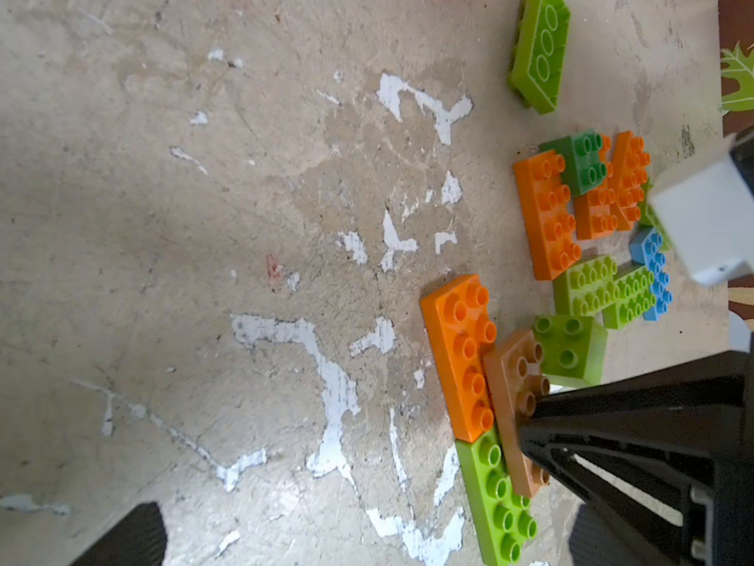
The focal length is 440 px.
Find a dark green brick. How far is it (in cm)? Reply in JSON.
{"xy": [582, 159], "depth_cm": 24.9}
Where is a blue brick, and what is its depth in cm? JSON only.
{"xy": [661, 288], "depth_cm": 35.1}
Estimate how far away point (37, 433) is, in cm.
10.2
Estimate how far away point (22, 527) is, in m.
0.100
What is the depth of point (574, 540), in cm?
9.7
